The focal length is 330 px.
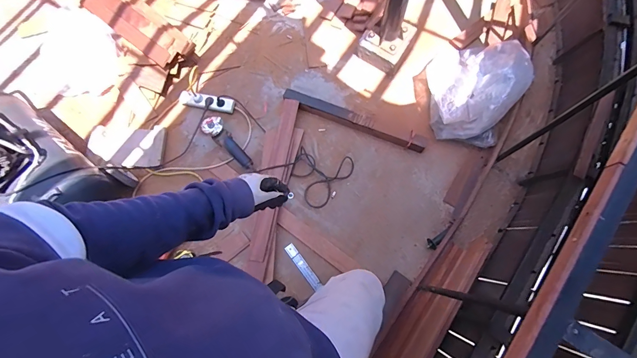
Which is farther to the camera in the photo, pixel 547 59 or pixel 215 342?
pixel 547 59

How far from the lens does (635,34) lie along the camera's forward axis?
1197 mm

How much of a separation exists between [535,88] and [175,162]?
1.607m

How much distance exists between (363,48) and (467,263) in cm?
97.9

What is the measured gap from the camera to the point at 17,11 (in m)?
1.620

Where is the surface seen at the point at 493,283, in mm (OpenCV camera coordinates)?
(617, 369, 1168)

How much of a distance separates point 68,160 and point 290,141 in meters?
0.783

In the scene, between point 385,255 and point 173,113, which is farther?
point 173,113

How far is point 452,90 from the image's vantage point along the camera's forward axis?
4.282 feet

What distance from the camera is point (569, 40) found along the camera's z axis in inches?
57.50

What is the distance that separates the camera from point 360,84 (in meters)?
1.495

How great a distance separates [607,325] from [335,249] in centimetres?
81.9

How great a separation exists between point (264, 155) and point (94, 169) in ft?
2.016

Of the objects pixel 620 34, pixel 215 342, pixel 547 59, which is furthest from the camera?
pixel 547 59

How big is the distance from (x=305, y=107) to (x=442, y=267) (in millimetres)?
825

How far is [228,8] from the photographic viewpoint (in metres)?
1.595

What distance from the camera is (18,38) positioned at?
156.5cm

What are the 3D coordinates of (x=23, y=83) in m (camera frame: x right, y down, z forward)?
(-1.372, -0.443, 1.544)

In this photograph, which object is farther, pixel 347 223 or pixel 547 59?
pixel 547 59

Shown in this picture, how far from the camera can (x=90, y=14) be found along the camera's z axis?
1588 millimetres

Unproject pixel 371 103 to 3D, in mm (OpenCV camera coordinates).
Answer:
(232, -334, 1466)

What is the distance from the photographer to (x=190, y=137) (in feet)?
4.680

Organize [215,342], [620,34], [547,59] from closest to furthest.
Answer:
[215,342] < [620,34] < [547,59]
